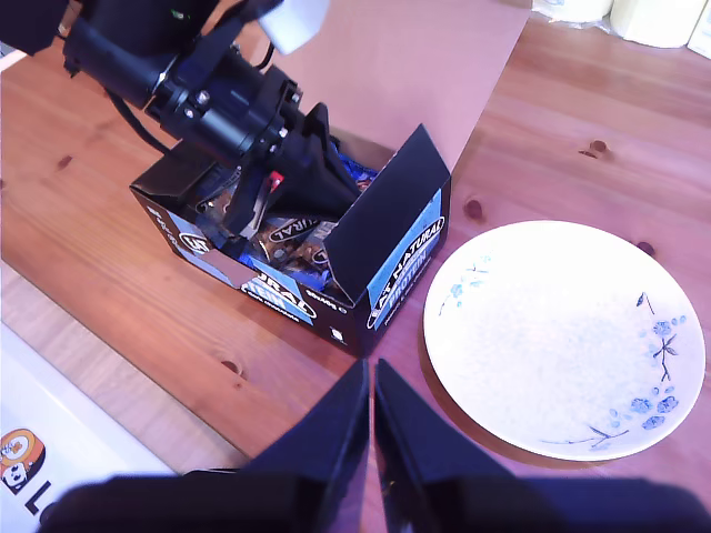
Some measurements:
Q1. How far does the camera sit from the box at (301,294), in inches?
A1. It's about 14.5 in away.

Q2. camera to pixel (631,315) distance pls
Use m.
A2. Maybe 0.394 m.

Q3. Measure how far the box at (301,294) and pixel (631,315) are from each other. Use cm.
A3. Around 25.6 cm.

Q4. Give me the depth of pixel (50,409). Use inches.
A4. The depth is 15.9 in.

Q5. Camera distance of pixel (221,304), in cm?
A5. Looks like 45.5 cm.

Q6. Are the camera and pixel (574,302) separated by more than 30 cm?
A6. yes

